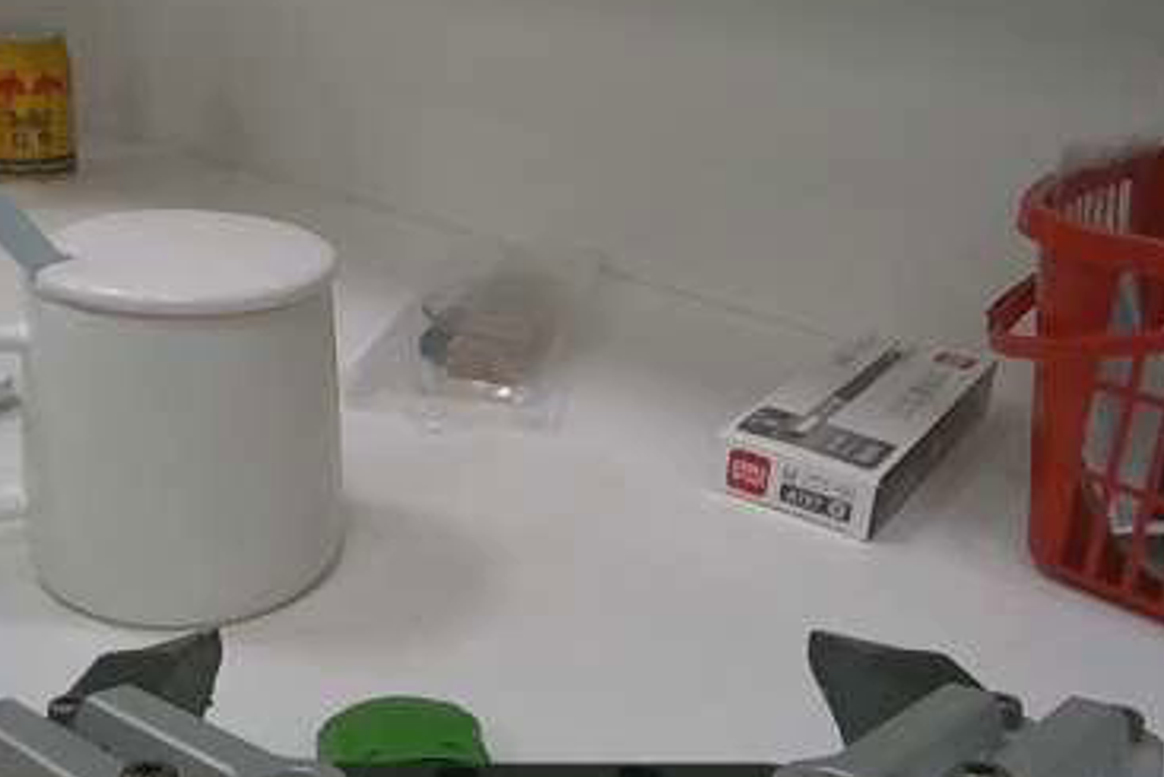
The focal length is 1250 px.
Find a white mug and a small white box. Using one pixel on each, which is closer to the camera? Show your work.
White mug: at (179, 505), depth ~ 32.8 cm
Small white box: at (842, 442), depth ~ 42.6 cm
Comparison: 32.8 < 42.6
Closer to the camera: white mug
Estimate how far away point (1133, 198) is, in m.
0.449
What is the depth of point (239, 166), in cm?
84.9
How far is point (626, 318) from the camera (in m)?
0.602
